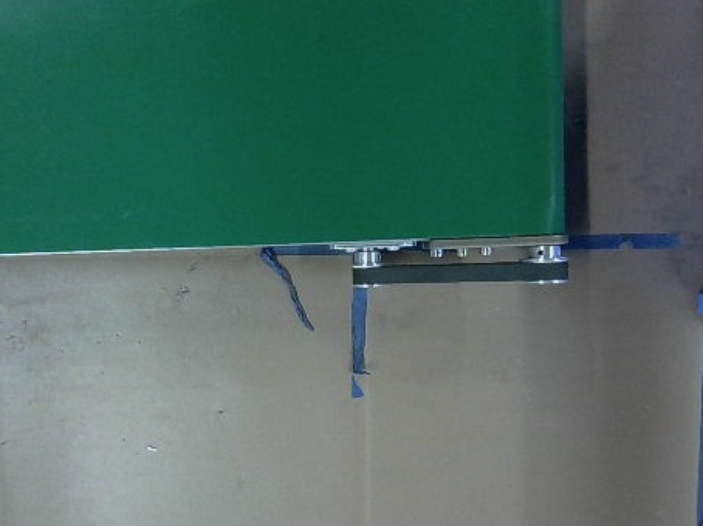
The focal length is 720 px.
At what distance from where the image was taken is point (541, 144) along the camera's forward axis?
414 millimetres

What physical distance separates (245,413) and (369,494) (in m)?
0.101

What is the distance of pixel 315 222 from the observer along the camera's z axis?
40.7cm

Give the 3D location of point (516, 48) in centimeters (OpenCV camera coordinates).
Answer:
(9.1, -11.9, 41.3)

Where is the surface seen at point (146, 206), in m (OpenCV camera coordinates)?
(-0.115, -0.032, 0.401)

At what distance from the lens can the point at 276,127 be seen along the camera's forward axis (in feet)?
1.332

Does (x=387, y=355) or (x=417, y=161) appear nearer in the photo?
(x=417, y=161)

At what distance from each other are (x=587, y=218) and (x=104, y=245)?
309mm

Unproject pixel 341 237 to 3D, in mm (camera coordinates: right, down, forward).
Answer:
(-6, -14, 407)

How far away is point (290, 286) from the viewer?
1.571 ft

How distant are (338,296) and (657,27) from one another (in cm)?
27.2

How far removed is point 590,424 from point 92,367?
13.38 inches

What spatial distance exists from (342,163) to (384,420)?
0.597 ft

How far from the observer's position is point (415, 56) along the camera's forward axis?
41.0 cm

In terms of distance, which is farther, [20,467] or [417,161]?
[20,467]

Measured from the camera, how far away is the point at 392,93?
0.410m

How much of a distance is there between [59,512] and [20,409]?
76 millimetres

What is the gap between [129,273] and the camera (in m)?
0.472

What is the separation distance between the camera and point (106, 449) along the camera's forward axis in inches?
18.67

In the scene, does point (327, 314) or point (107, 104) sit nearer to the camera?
point (107, 104)

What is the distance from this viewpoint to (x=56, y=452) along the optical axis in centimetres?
47.2
